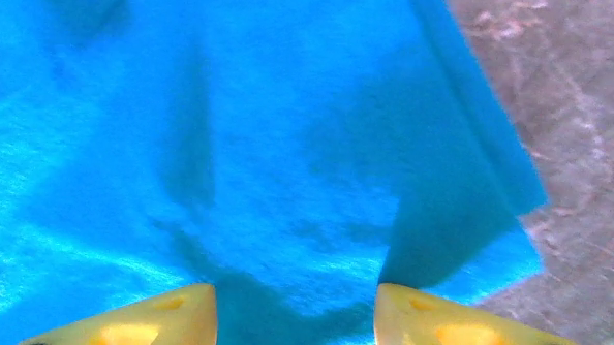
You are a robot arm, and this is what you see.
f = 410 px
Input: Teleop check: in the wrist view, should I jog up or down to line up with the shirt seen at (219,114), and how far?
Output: Up: 1.7 inches
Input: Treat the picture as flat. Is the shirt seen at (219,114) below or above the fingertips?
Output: Above
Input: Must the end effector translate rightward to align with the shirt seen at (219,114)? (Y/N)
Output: N
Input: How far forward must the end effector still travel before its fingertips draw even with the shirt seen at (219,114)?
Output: 0.4 inches
